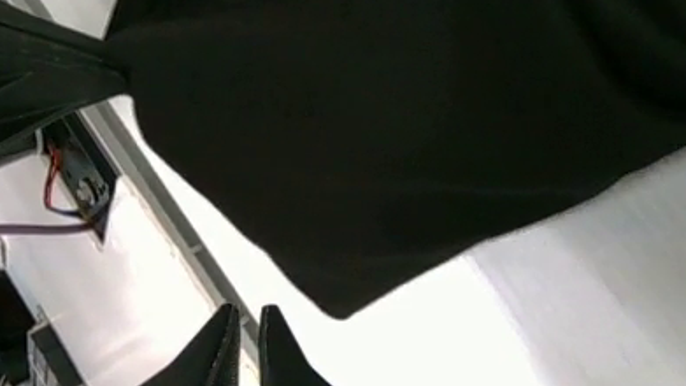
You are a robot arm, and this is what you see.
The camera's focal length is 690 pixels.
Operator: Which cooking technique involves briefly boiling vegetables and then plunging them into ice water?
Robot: Blanching
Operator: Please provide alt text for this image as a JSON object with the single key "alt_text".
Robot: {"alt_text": "Black fabric spread over a white surface, seen from a camera near a gripper, with wires and equipment at the left."}
Operator: In which lateral direction, left or right, does the point at [418, 35] sit relative to the gripper?
Robot: Right
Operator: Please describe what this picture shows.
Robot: A large piece of black fabric lies across a bright white surface, with dark gripper fingers at the bottom edge and a metallic strip, some wires and other dark equipment at the left.
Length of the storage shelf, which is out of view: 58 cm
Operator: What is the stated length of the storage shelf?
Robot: 58 cm
